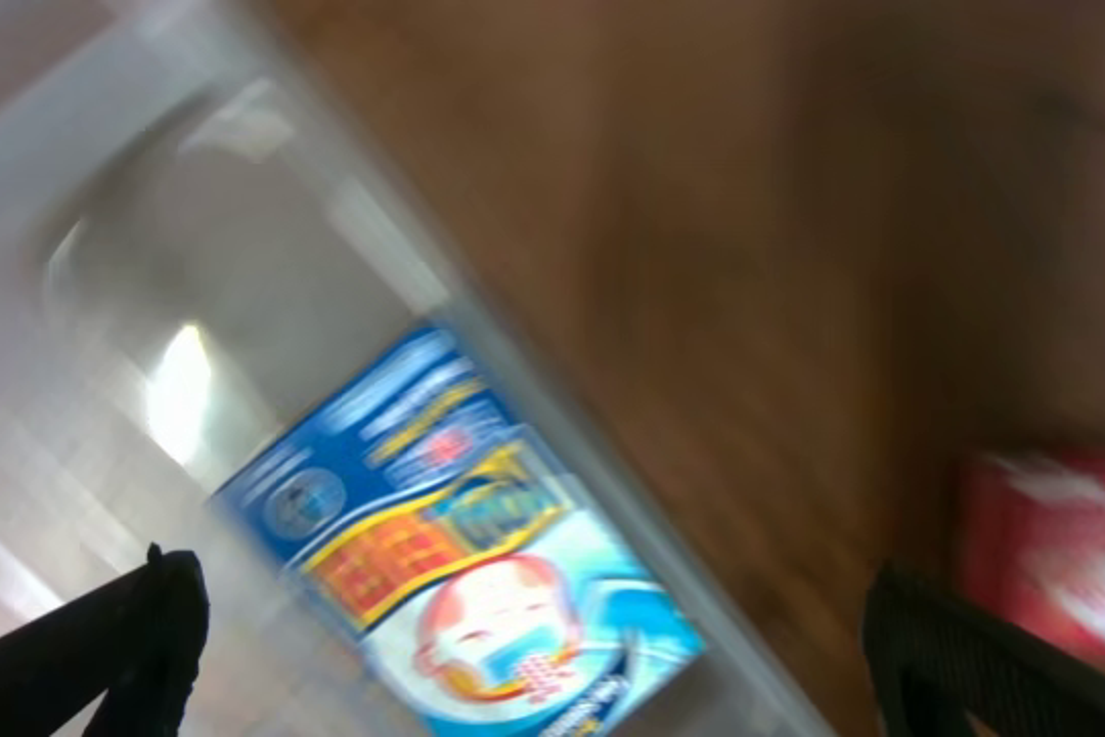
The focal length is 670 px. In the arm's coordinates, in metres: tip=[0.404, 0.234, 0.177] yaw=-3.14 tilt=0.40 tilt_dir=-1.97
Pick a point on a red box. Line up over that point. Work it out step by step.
Red box: pixel (1063, 539)
Going straight down, the gripper lands at: (460, 423)
Gap right in the picture ~ 0.259 m
Gap up in the picture ~ -0.049 m
Picture right, in the arm's axes = (cos(yaw), sin(yaw)) = (cos(-3.14), sin(-3.14)) = (-1.000, -0.002)
Picture up, in the arm's axes = (-sin(yaw), cos(yaw)) = (0.002, -1.000)
Move = gap right * picture right + gap up * picture up = 0.259 * (-1.000, -0.002) + (-0.049) * (0.002, -1.000) = (-0.259, 0.048) m
Goal = tip + move = (0.404, 0.234) + (-0.259, 0.048) = (0.145, 0.282) m
Distance to move = sqrt((-0.259)**2 + 0.048**2) = 0.263 m
Already lined up (within 0.02 m)? 0.263 >= 0.02, so no
